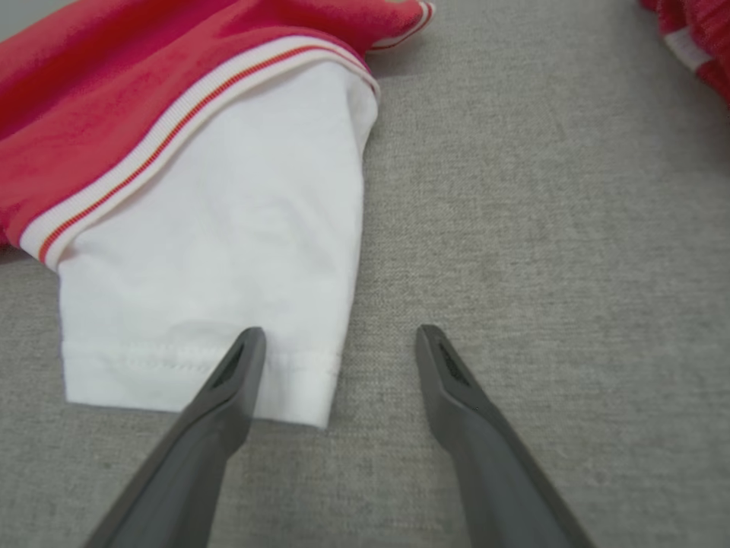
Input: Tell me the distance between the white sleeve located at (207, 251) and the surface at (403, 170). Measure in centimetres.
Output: roughly 6.8 centimetres
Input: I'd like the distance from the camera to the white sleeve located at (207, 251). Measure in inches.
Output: It's about 4.3 inches away.
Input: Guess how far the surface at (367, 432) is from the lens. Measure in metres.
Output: About 0.089 metres.
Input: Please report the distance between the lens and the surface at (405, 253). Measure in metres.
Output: Approximately 0.112 metres.
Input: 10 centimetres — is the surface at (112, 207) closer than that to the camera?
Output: no
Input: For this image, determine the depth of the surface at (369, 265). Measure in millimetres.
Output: That's 111 millimetres.
